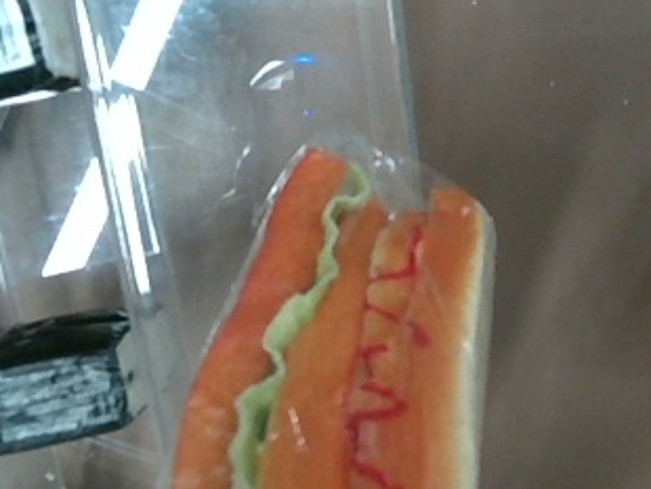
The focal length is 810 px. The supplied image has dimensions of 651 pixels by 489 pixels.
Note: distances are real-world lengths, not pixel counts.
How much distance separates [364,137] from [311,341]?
2.79 inches

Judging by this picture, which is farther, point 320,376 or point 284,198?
point 284,198

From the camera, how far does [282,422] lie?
0.429ft

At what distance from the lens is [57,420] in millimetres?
226

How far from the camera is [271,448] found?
12.7 cm

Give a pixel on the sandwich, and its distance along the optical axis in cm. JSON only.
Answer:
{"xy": [328, 431], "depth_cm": 12.9}

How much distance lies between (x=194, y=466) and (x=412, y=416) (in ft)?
0.12

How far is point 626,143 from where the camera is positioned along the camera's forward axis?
1.117ft

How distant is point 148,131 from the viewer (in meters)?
0.21

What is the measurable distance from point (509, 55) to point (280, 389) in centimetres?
23.6

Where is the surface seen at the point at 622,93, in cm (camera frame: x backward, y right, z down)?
(-33.5, 12.6, -6.4)

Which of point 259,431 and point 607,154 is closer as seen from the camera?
point 259,431

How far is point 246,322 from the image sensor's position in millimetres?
153

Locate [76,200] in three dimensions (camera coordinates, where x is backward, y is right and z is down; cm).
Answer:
(-35.2, -10.6, -1.9)

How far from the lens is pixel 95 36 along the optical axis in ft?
0.66

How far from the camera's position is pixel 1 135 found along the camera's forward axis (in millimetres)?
345

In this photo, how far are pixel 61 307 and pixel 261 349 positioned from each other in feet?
0.80

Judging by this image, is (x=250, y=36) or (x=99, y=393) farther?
(x=99, y=393)
